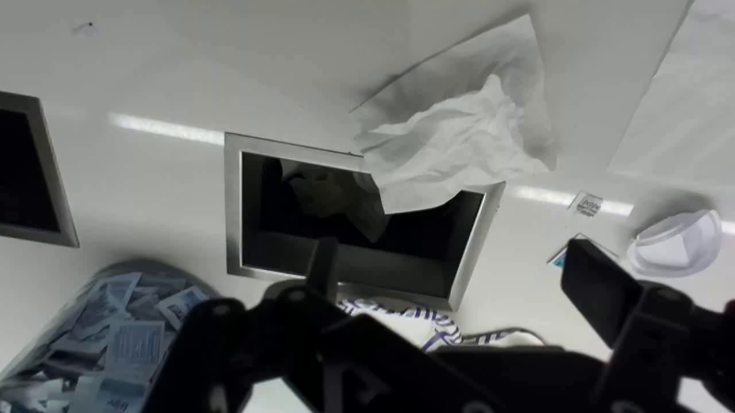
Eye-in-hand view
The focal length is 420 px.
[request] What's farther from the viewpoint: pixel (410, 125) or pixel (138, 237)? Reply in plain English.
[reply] It's pixel (138, 237).
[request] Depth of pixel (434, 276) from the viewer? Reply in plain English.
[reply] 52.9 cm or so.
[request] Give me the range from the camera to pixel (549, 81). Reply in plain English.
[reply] I'd estimate 37.3 cm.
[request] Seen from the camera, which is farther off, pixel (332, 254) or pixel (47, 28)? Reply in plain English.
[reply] pixel (47, 28)
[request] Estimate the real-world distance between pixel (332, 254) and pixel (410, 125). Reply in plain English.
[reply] I get 27.9 cm.
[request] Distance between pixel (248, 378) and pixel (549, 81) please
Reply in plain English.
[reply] Somewhere around 36.0 cm.
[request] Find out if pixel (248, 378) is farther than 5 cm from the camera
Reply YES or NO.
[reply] YES
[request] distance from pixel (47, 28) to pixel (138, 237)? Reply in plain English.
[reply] 23.5 cm
